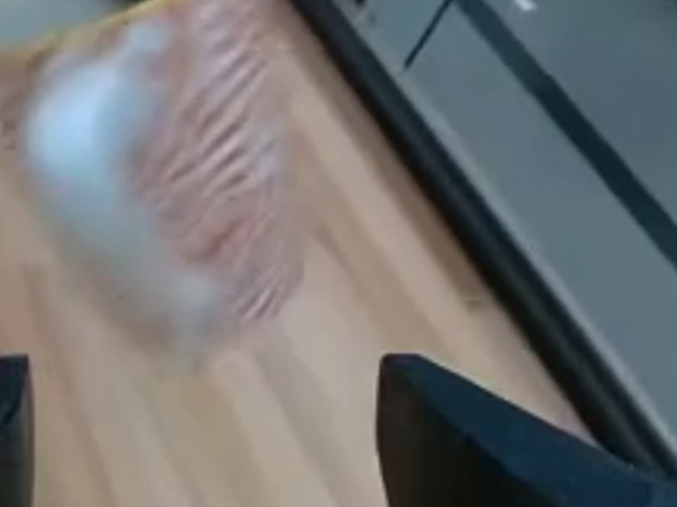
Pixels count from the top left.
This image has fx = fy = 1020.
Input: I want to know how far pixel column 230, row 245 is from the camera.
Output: 27.0 cm
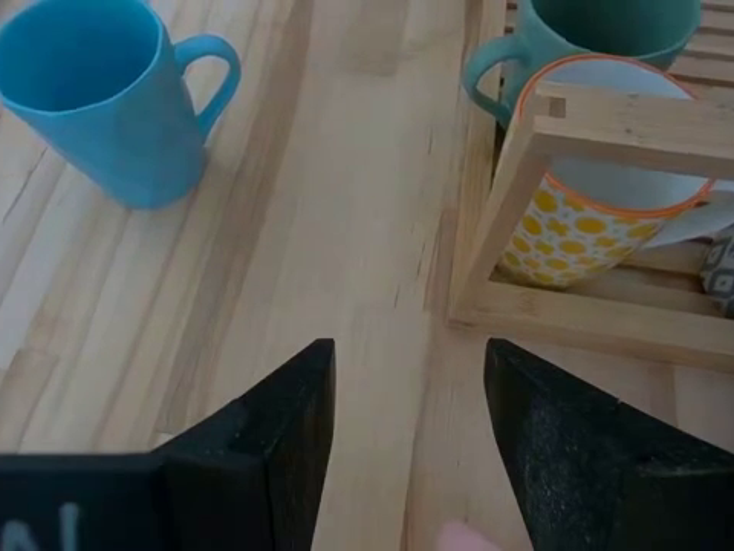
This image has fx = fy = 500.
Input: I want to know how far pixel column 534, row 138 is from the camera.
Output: 13.5 cm
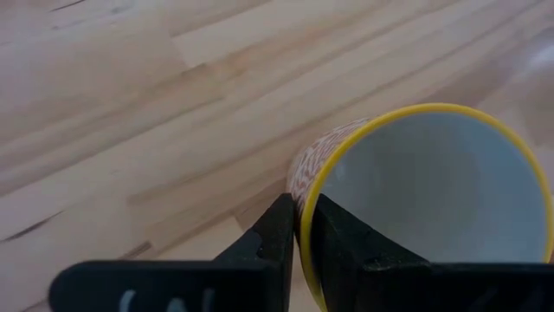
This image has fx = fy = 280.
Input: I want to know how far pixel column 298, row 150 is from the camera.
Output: 19.6 cm
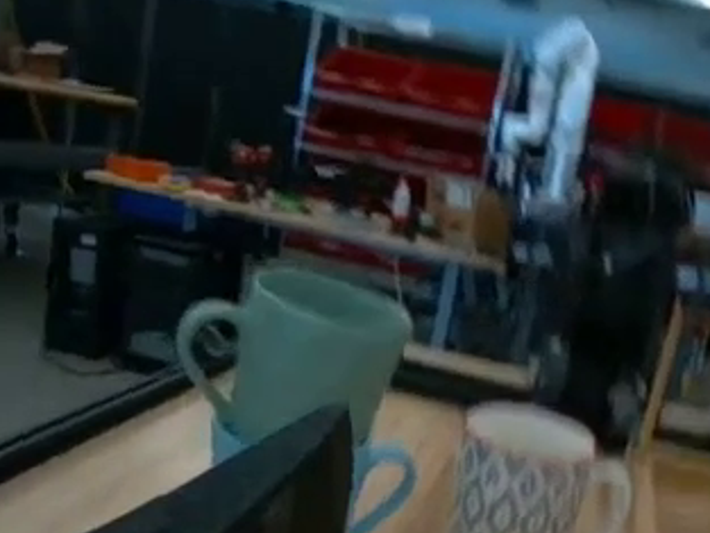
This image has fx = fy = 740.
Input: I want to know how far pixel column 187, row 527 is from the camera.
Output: 7.0 cm
